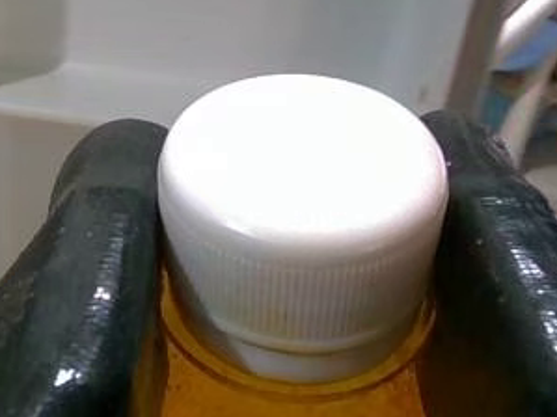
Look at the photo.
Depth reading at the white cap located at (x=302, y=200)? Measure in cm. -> 6.8 centimeters
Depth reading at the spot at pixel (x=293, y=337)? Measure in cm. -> 7.1 centimeters
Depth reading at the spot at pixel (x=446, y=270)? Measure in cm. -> 7.6 centimeters
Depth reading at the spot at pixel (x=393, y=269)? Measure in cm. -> 6.9 centimeters
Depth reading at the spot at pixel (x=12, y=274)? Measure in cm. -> 6.6 centimeters
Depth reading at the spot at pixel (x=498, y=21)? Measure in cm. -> 44.9 centimeters
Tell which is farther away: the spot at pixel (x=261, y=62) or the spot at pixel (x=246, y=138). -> The spot at pixel (x=261, y=62)
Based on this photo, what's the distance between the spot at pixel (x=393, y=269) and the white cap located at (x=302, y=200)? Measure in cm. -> 1.0 centimeters
